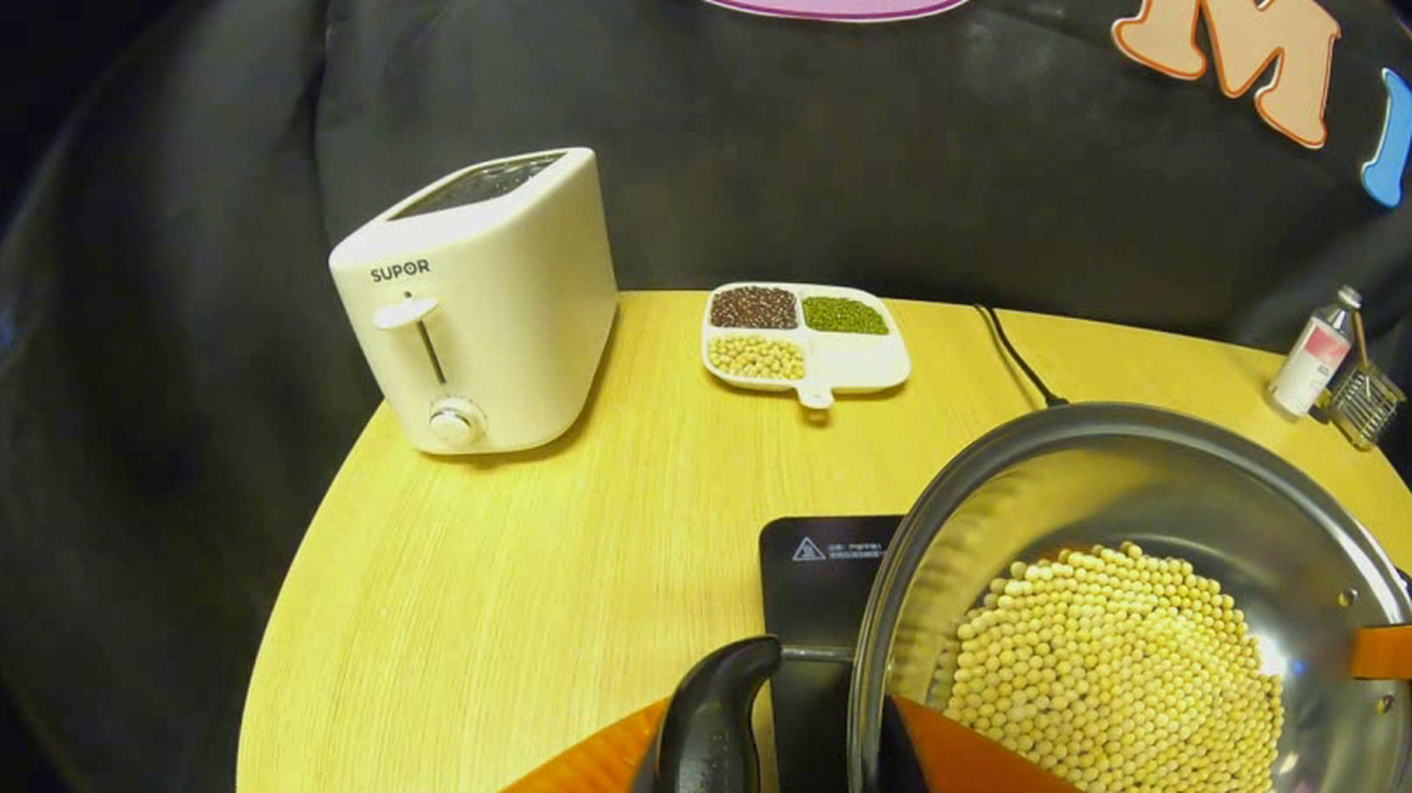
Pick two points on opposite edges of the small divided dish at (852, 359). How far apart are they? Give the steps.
Actual size ≈ 16.0 cm
Opposite edges: (700, 339), (907, 352)
Apparent size = √((907 − 700)² + (352 − 339)²) = 207 px
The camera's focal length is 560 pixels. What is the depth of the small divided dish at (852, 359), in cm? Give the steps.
Depth = focal length × actual size ÷ apparent size = 560 × 16.0 ÷ 207 = 43.3 cm
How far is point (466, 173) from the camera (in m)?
0.31
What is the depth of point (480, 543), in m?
0.27
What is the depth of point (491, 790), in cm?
17.0
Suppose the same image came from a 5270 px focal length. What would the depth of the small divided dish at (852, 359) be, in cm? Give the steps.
Depth = focal length × actual size ÷ apparent size = 5270 × 16.0 ÷ 207 = 407.3 cm
